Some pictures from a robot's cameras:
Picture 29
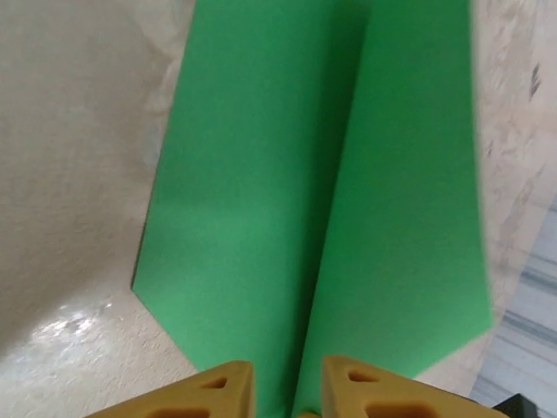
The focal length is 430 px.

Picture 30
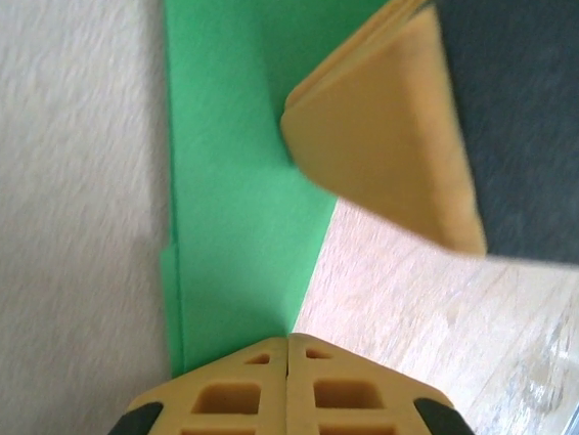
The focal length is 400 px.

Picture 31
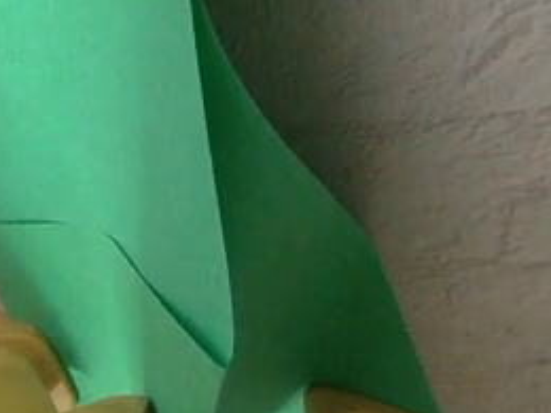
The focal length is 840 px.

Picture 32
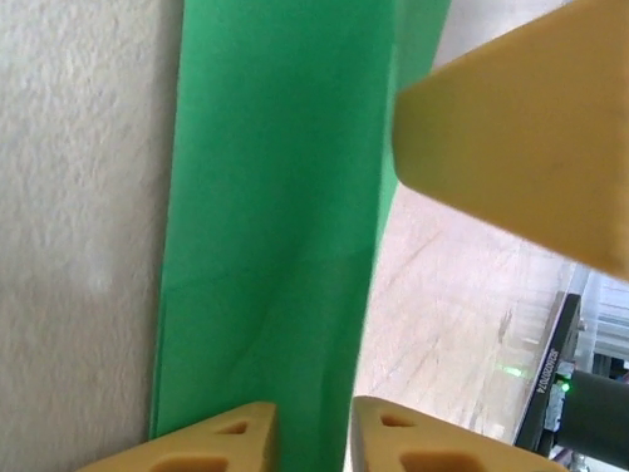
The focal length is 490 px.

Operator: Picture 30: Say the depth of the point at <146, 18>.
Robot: about 2.4 inches
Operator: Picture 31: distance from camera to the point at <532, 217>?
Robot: about 2.5 inches
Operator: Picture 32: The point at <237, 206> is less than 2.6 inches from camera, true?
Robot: no
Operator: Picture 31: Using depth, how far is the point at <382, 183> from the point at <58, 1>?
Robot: about 1.7 inches
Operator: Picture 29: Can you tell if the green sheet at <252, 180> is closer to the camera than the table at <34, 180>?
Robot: no
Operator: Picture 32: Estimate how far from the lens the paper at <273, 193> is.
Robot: about 3.4 inches
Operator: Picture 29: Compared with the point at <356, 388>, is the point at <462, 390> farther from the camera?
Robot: yes
